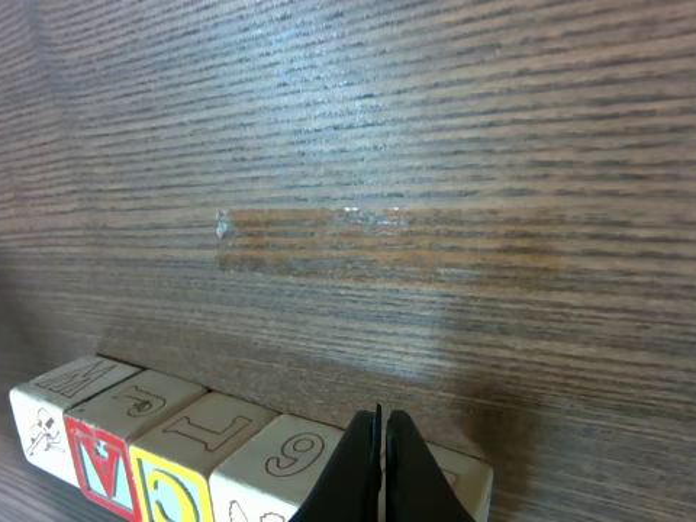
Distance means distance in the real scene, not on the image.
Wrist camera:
**Question:** how far between pixel <689, 258> and pixel <567, 135>
**Answer:** 30 millimetres.

**Question:** distance camera pixel <2, 70>
**Answer:** 168 millimetres.

**Question:** Along the viewing direction, how far away is pixel <567, 135>?
**Answer:** 82 millimetres.

**Question:** What distance separates pixel <328, 474> from pixel <2, 70>?
**Answer:** 180 millimetres.

**Question:** What's the camera's distance to pixel <689, 258>?
**Answer:** 77 millimetres.

**Question:** depth check: pixel <651, 234> vs pixel <199, 428>, which is farther
**Answer:** Pixel <199, 428>.

**Question:** Which one is farther, camera-wise: pixel <328, 474> or pixel <231, 361>?
**Answer:** Pixel <231, 361>.

**Question:** What's the straight distance from pixel <651, 234> over to pixel <199, 428>?
**Answer:** 119 millimetres.

